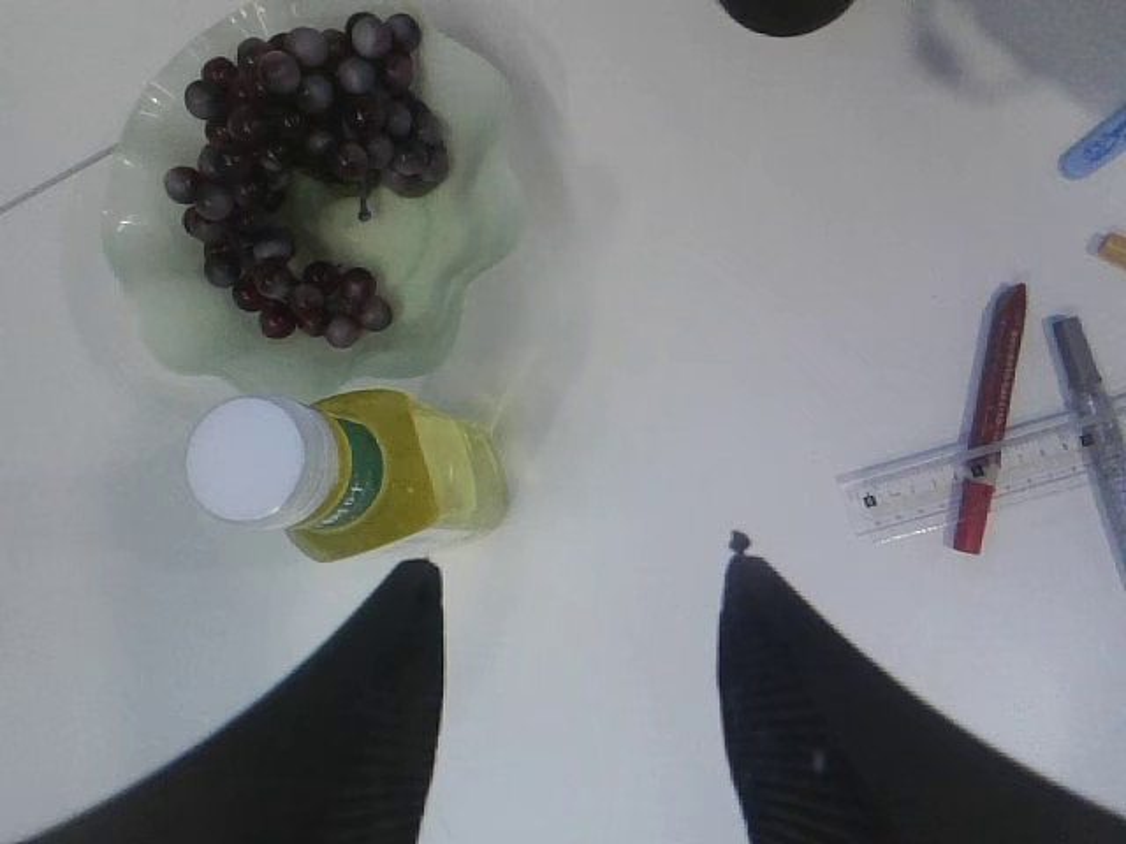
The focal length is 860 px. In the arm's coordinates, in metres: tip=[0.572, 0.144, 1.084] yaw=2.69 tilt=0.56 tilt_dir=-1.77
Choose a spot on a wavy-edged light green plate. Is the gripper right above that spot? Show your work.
Wavy-edged light green plate: at (428, 245)
Spot straight below the gripper: (672, 564)
Error right in the picture: about -0.131 m
Error up in the picture: about 0.172 m
Picture right, in the arm's axes = (cos(yaw), sin(yaw)) = (cos(2.69), sin(2.69)) = (-0.900, 0.436)
Picture up, in the arm's axes = (-sin(yaw), cos(yaw)) = (-0.436, -0.900)
Move = error right * picture right + error up * picture up = -0.131 * (-0.900, 0.436) + 0.172 * (-0.436, -0.900) = (0.043, -0.212) m
Goal = tip + move = (0.572, 0.144) + (0.043, -0.212) = (0.615, -0.068) m
Distance to move = sqrt(0.043^2 + (-0.212)^2) = 0.216 m
Lined up (within 0.02 m)? 0.216 >= 0.02, so no
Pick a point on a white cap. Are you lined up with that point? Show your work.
White cap: at (264, 461)
Spot straight below the gripper: (672, 564)
Error right in the picture: about -0.111 m
Error up in the picture: about 0.035 m
Picture right, in the arm's axes = (cos(yaw), sin(yaw)) = (cos(2.69), sin(2.69)) = (-0.900, 0.436)
Picture up, in the arm's axes = (-sin(yaw), cos(yaw)) = (-0.436, -0.900)
Move = error right * picture right + error up * picture up = -0.111 * (-0.900, 0.436) + 0.035 * (-0.436, -0.900) = (0.085, -0.080) m
Goal = tip + move = (0.572, 0.144) + (0.085, -0.080) = (0.657, 0.064) m
Distance to move = sqrt(0.085^2 + (-0.080)^2) = 0.117 m
Lined up (within 0.02 m)? 0.117 >= 0.02, so no
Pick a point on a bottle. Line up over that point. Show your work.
Bottle: at (365, 470)
Spot straight below the gripper: (672, 564)
Error right in the picture: about -0.097 m
Error up in the picture: about 0.035 m
Picture right, in the arm's axes = (cos(yaw), sin(yaw)) = (cos(2.69), sin(2.69)) = (-0.900, 0.436)
Picture up, in the arm's axes = (-sin(yaw), cos(yaw)) = (-0.436, -0.900)
Move = error right * picture right + error up * picture up = -0.097 * (-0.900, 0.436) + 0.035 * (-0.436, -0.900) = (0.072, -0.074) m
Goal = tip + move = (0.572, 0.144) + (0.072, -0.074) = (0.644, 0.070) m
Distance to move = sqrt(0.072^2 + (-0.074)^2) = 0.103 m
Already lined up (within 0.02 m)? 0.103 >= 0.02, so no
